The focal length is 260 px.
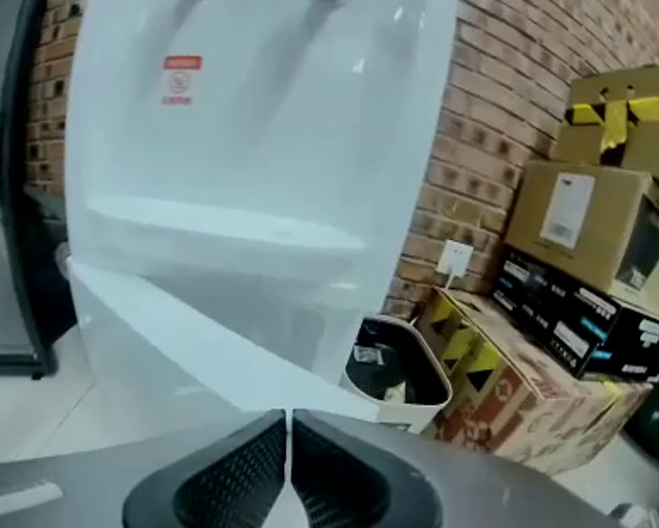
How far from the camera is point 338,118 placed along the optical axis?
0.190 meters

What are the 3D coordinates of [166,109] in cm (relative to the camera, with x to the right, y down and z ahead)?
(-13.1, -13.3, 17.3)

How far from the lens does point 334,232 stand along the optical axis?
0.206 metres

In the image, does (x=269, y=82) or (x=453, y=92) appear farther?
(x=453, y=92)

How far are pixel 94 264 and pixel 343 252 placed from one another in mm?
217

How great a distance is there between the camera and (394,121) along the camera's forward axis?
0.182 m

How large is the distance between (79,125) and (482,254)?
830mm

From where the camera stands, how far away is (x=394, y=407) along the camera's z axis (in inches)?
13.87

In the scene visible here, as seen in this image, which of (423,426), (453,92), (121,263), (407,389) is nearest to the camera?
(121,263)

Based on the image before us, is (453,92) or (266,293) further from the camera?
(453,92)

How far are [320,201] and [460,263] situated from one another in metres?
0.596

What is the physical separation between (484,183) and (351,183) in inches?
23.02

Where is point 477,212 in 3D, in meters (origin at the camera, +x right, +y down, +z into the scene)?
(0.388, -0.138, 0.642)

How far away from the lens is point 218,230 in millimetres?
173

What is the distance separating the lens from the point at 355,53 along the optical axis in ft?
0.571

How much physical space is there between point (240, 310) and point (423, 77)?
23.0 centimetres

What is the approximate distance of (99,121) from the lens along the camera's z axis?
0.150 meters

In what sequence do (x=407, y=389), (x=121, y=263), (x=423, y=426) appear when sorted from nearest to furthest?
(x=121, y=263), (x=423, y=426), (x=407, y=389)

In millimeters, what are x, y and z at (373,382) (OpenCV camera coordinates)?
(91, 229, 474)

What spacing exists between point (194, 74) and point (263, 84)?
0.058 meters

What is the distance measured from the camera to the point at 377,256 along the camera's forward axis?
0.660ft

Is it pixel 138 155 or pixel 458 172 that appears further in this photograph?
pixel 458 172

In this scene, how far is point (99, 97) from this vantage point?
0.468 ft
